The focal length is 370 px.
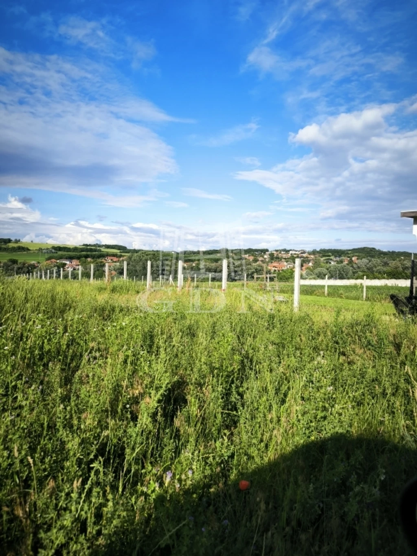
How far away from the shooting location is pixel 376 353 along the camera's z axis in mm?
5129

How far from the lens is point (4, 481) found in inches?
81.0

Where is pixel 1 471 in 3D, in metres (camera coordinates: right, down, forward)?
(-1.14, 1.07, 2.07)

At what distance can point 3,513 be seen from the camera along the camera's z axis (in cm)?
183

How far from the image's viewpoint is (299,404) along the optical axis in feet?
10.7

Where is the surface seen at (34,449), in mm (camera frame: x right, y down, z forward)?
(-1143, 1123, 2455)

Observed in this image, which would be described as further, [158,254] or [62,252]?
[62,252]

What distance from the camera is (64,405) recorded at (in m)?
3.13

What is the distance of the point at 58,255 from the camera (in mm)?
43688

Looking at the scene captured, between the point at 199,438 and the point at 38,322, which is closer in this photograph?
the point at 199,438

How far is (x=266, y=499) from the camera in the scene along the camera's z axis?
2.26 meters

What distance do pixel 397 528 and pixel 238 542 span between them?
93cm

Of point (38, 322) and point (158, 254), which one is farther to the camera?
point (158, 254)

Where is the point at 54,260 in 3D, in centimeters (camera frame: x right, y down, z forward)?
(-1665, -185, 4041)

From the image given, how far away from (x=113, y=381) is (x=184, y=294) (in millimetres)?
9126

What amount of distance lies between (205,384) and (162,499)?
69.4 inches

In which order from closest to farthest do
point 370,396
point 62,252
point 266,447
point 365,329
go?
1. point 266,447
2. point 370,396
3. point 365,329
4. point 62,252

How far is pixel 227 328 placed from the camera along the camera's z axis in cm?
597

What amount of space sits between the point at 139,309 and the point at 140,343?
3.51 m

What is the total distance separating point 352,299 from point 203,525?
73.4 feet

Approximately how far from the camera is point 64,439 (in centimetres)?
232

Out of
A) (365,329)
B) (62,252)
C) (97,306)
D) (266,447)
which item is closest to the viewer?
(266,447)

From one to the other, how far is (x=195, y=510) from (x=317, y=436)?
121 cm
